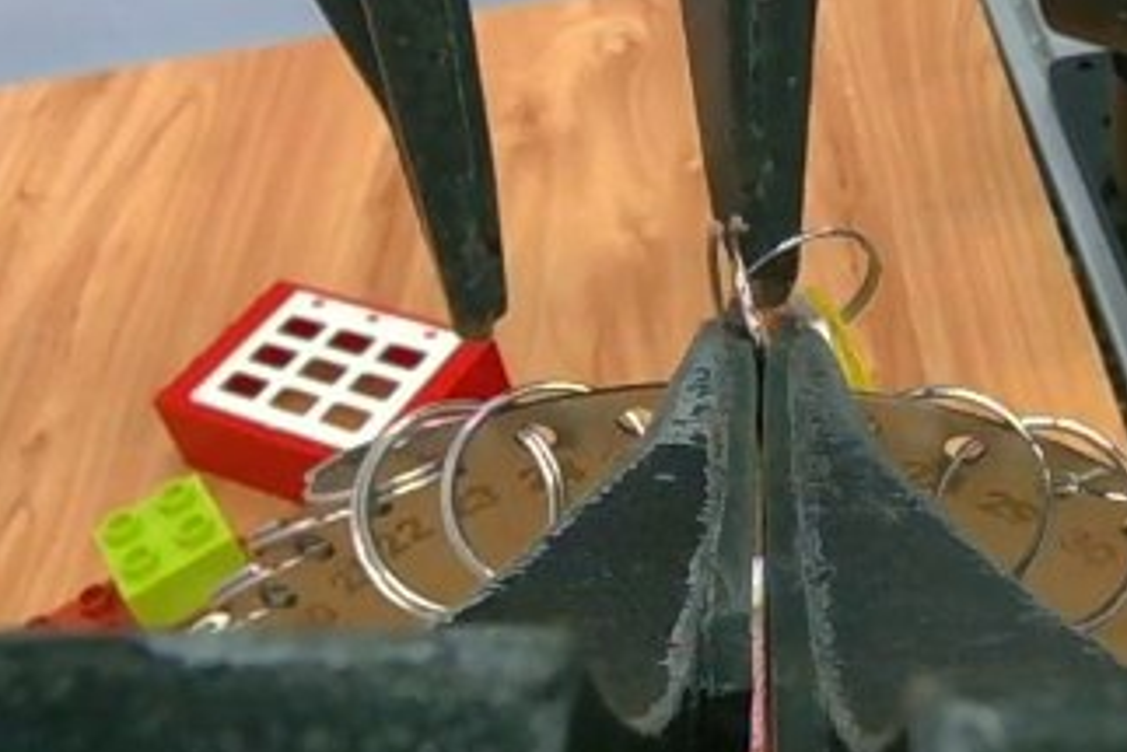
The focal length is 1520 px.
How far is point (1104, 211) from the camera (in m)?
0.536
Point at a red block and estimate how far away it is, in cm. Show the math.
Pixel: (323, 362)
Endpoints: (180, 448), (419, 323)
Size in pixels = sqrt((419 - 180)^2 + (448 - 323)^2) = 270 px
Actual size ≈ 8.6 cm
Distance = focal length * actual size / size in pixels = 1520 * 8.6 / 270 = 48.4 cm
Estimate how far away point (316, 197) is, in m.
0.627
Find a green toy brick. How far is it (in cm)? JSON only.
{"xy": [169, 543], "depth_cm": 42.0}
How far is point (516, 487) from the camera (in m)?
0.164
